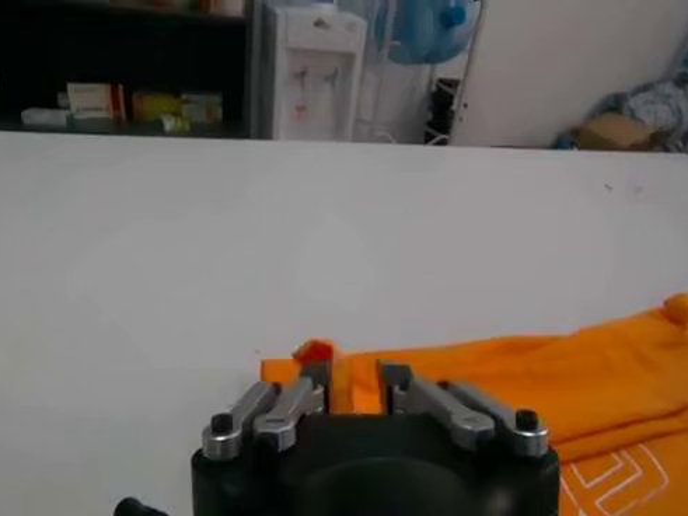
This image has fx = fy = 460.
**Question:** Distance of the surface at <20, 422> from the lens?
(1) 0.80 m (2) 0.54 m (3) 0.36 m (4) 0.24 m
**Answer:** (4)

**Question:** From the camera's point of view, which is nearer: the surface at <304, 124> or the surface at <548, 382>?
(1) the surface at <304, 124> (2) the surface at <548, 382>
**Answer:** (2)

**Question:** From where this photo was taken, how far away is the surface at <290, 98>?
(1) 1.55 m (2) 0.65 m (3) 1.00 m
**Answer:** (1)

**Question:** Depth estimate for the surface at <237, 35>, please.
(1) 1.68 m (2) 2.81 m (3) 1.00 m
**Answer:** (1)

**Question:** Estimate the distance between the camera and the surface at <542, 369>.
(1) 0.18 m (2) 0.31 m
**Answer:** (2)

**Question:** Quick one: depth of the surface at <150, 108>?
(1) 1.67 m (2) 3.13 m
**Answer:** (1)

